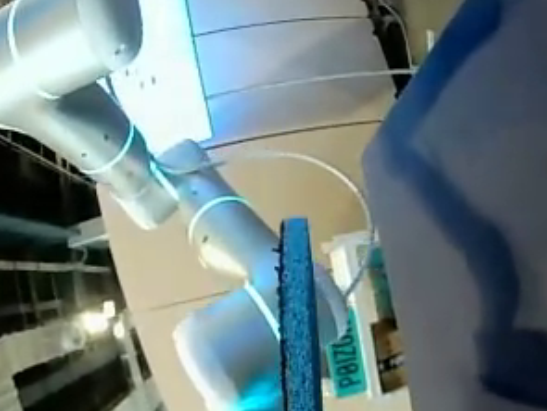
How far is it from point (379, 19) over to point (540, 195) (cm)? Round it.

241

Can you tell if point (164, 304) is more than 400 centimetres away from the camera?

Nope.

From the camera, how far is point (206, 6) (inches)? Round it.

90

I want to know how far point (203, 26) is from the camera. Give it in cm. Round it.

227

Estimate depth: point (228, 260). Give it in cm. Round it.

46

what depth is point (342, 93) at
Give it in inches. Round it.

88

